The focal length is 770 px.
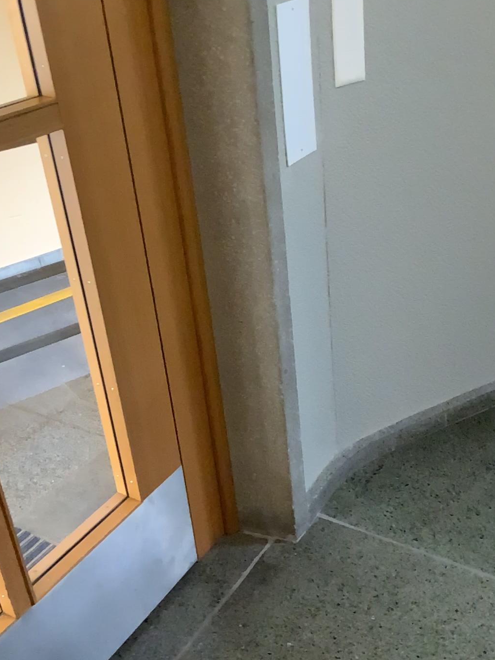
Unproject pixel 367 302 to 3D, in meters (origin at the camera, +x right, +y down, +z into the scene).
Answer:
(0.33, -0.07, 2.11)

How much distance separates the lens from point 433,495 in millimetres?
2159

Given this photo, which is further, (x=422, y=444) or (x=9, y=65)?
(x=422, y=444)

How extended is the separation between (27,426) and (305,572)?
46.0 inches

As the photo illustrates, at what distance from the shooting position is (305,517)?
2.05 meters

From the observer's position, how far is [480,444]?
2340mm

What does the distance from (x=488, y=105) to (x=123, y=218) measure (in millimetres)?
1100

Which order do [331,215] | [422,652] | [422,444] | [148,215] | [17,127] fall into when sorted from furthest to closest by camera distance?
1. [422,444]
2. [331,215]
3. [422,652]
4. [148,215]
5. [17,127]

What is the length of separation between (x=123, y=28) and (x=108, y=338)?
60 centimetres

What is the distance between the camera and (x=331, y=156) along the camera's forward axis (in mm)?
1849

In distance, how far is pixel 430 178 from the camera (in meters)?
2.06

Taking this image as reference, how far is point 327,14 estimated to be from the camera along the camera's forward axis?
5.55 ft

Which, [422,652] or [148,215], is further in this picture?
[422,652]

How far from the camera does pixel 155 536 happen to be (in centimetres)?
185

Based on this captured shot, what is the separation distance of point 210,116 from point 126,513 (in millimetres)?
892

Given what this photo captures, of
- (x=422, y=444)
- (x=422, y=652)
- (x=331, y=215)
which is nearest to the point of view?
(x=422, y=652)

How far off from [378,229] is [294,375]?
463 millimetres

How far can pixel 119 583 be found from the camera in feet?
5.77

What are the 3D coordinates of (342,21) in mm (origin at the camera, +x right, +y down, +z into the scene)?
(214, -697, 1743)

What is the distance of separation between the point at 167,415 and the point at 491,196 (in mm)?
1118

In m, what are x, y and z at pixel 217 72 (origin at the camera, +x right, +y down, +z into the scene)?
(-0.06, -0.50, 1.51)

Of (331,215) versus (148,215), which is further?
(331,215)

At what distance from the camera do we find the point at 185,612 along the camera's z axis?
1881 mm
